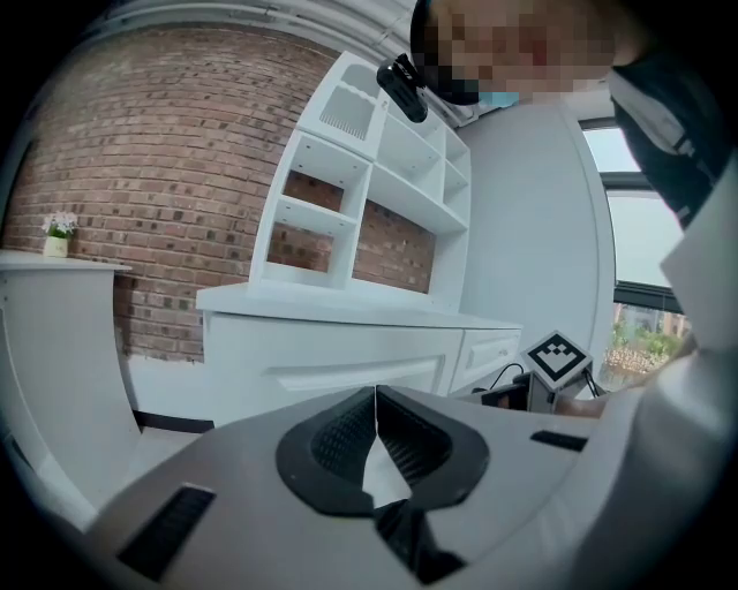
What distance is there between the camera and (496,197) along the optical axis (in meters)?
1.019

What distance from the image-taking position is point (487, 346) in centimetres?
40.6

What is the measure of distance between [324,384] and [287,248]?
67.9 centimetres

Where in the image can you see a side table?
(59, 267)

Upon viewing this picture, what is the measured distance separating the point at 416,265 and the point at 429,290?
191 mm

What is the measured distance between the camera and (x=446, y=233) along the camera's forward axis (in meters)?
1.021

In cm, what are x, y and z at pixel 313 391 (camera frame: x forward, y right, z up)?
(16.8, -6.2, -10.4)

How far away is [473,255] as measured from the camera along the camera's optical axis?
1170mm

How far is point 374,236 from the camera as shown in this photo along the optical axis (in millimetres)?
934

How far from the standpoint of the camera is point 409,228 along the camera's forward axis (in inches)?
42.12

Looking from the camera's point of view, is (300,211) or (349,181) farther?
(349,181)

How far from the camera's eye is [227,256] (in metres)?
0.569

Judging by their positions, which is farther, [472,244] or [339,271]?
[472,244]

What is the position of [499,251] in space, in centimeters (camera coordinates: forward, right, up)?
(100.9, 88.6, 30.2)

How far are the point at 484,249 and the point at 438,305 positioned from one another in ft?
1.863

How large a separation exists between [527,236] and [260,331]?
1.384m

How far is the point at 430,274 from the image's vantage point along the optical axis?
4.012 ft
